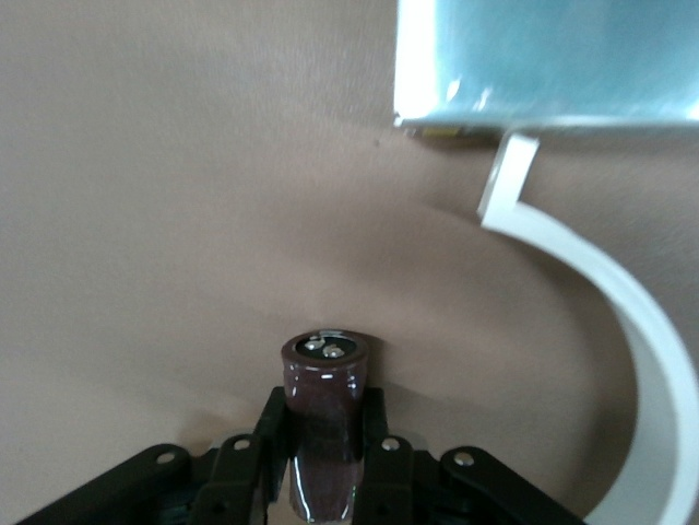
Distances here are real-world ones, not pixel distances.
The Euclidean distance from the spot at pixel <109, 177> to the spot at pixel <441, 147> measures 127 millimeters.
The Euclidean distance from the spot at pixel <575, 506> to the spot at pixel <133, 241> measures 201 millimeters.
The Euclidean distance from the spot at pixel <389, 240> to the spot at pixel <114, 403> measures 145 millimeters.
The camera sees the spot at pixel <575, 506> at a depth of 160 millimeters.
